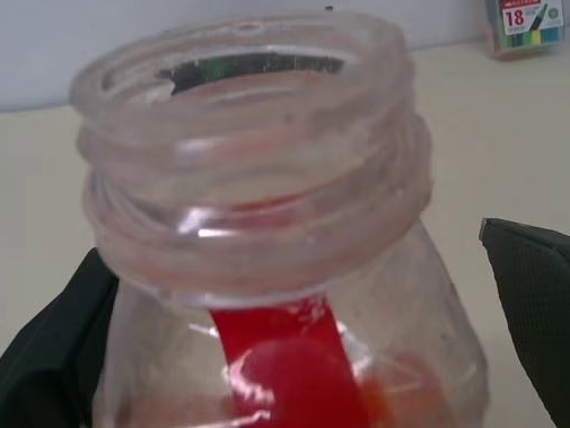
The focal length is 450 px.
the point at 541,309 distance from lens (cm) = 7.7
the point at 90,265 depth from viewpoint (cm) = 7.6
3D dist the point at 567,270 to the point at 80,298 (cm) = 7.7
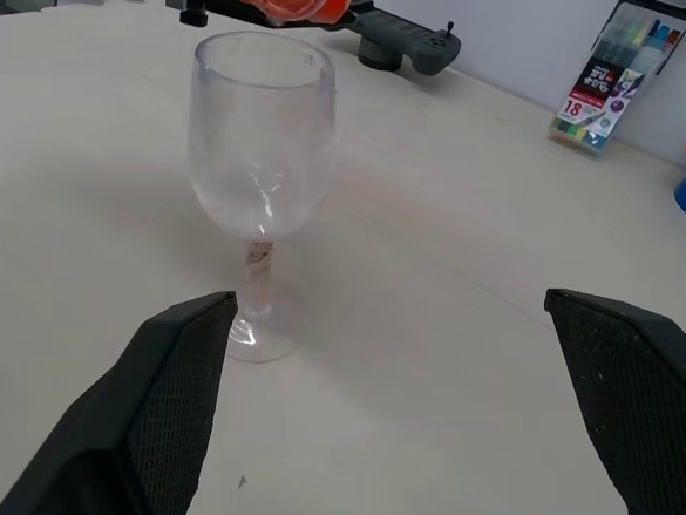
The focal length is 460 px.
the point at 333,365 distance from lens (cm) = 28.6
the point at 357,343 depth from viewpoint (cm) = 30.1
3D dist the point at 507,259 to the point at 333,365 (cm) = 18.9
